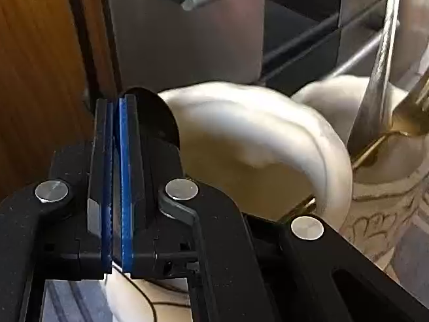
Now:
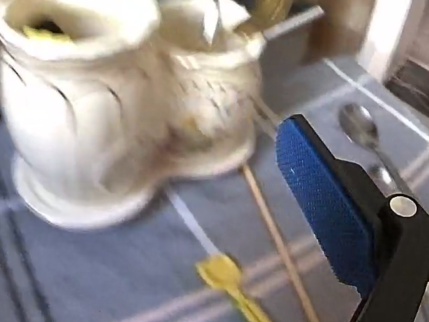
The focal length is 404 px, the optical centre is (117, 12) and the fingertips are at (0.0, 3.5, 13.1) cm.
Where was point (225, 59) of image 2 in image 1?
[406, 183]
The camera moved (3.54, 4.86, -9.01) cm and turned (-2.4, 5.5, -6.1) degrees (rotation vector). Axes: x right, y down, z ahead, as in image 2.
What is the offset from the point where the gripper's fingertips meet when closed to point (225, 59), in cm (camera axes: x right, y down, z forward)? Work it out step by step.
Same point in image 1: (406, 183)
Lens distortion: too large to triangulate
Depth by eye ≈ 22.4 cm
Right of the camera ≈ 6.2 cm
Down from the camera ≈ 2.7 cm
Offset = (right, down, depth) − fingertips = (6.2, 2.7, 22.4) − (0.0, 3.5, 13.1) = (6.2, -0.8, 9.3) cm
Between the fingers? no
